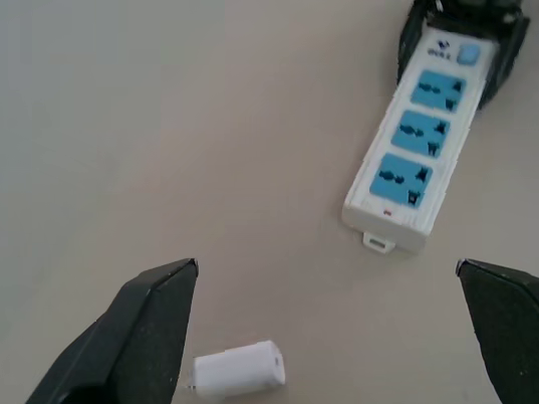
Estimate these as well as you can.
> Determine the distance from the power strip at (394, 198) to the blue switch at (468, 54).
A: 2.5 inches
B: 5.1 inches
B: 5.1 inches
> Before I do anything, I need to know how wide the power strip is.
A: 1.3 inches
B: 2.1 inches
C: 5.9 inches
D: 3.5 inches
B: 2.1 inches
> What's the camera depth reading for the blue switch?
A: 16.6 inches
B: 10.9 inches
B: 10.9 inches
